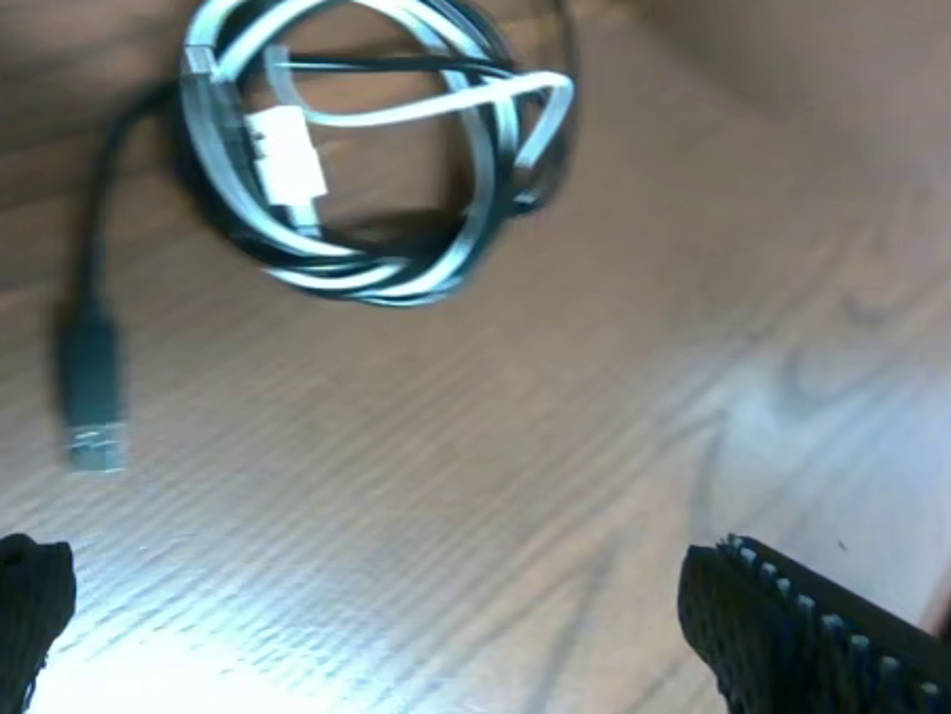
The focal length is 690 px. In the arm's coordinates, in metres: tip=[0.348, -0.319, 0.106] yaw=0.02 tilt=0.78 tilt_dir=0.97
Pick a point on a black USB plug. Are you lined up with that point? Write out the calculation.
Black USB plug: at (87, 335)
Spot straight below the gripper: (176, 506)
Error right in the picture: about -0.027 m
Error up in the picture: about 0.045 m
Picture right, in the arm's axes = (cos(yaw), sin(yaw)) = (cos(0.02), sin(0.02)) = (1.000, 0.020)
Picture up, in the arm's axes = (-sin(yaw), cos(yaw)) = (-0.020, 1.000)
Move = error right * picture right + error up * picture up = -0.027 * (1.000, 0.020) + 0.045 * (-0.020, 1.000) = (-0.028, 0.044) m
New position = tip + move = (0.348, -0.319) + (-0.028, 0.044) = (0.320, -0.275) m
Distance to move = sqrt((-0.028)^2 + 0.044^2) = 0.052 m
Lined up (within 0.02 m)? 0.052 >= 0.02, so no
